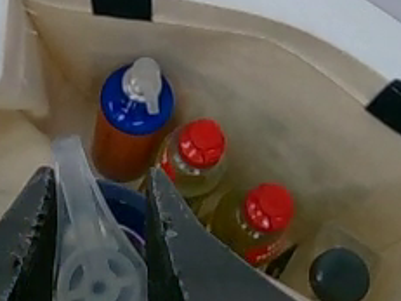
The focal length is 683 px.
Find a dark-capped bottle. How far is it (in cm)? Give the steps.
Pixel: (341, 273)
Opposite edges: (312, 254), (368, 281)
Size in pixels = √((368 - 312)² + (281 - 254)²) = 62 px
Real size ≈ 3.7 cm
Depth = focal length · real size / size in pixels = 683 · 3.7 / 62 = 40.8 cm
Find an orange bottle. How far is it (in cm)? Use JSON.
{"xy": [98, 293], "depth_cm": 13.8}
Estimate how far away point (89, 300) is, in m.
0.137
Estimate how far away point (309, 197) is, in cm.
52.7
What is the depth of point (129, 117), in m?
0.495
